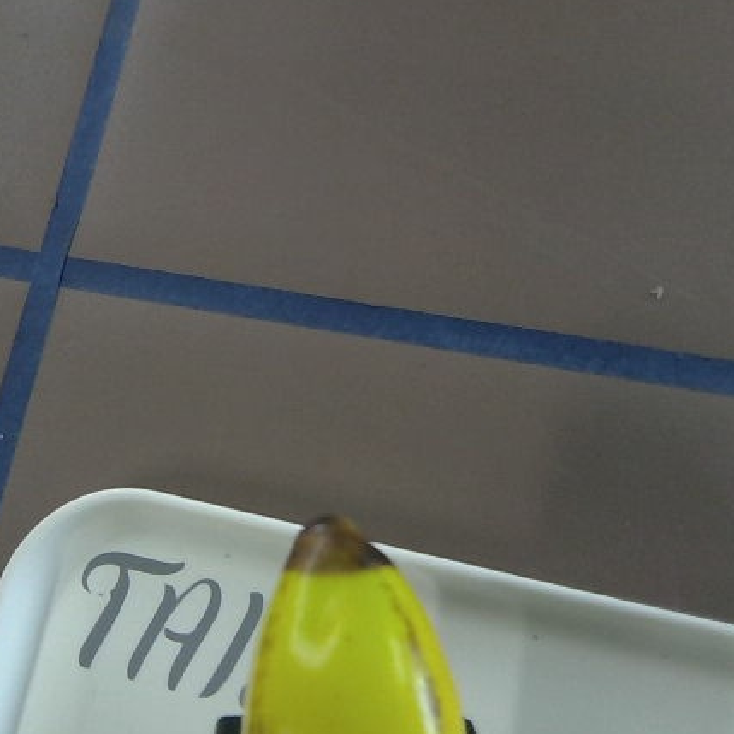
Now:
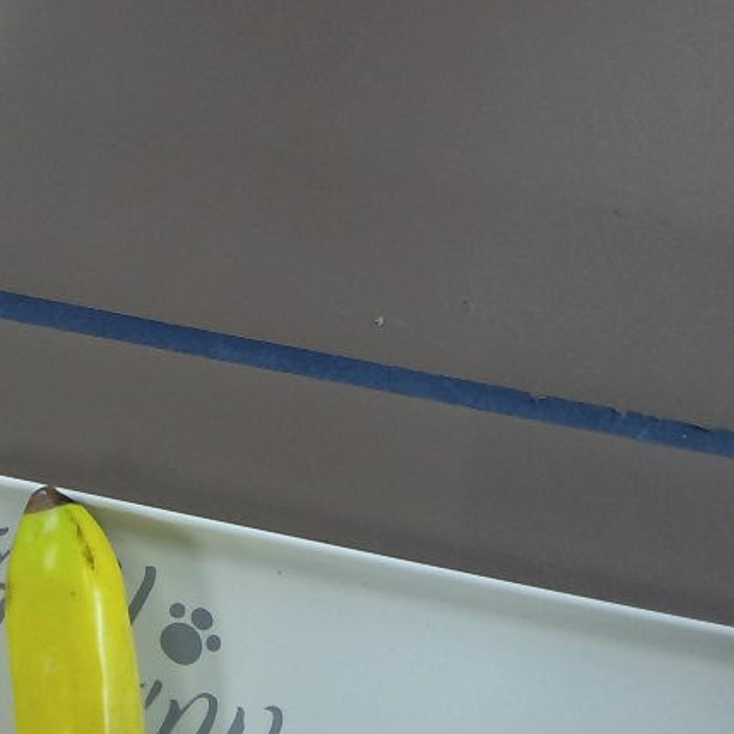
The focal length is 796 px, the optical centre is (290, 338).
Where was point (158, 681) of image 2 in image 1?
out of view
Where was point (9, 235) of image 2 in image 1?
[180, 207]
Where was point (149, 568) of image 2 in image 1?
hidden
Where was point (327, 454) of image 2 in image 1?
[595, 472]
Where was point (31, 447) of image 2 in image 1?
[210, 461]
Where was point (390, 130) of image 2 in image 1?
[654, 48]
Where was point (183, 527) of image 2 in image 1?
[406, 568]
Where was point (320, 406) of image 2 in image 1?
[582, 407]
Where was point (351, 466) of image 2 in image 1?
[631, 488]
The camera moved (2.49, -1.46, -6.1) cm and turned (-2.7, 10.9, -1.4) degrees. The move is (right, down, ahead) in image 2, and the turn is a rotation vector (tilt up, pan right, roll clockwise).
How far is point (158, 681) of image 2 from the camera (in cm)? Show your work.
In image 1: out of view, so can't triangulate
Depth ≈ 26.2 cm
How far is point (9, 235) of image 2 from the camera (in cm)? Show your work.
In image 1: (180, 207)
Lens distortion: small
With the camera's turn undone = (180, 207) rotated by (2.7, -10.9, 1.4) degrees = (22, 156)
Parallax in y = 156 − 235 = -79 px
Pixels from centre = 156 − 338 = -182 px
Depth = (focal length × move down − pixels from centre × move ahead) / parallax = (796 × (-1.46) − (-182) × (-6.1)) / (-79) = (-1162.16 − 1110.2) / (-79) = -2272.36 / (-79) = 28.8 cm
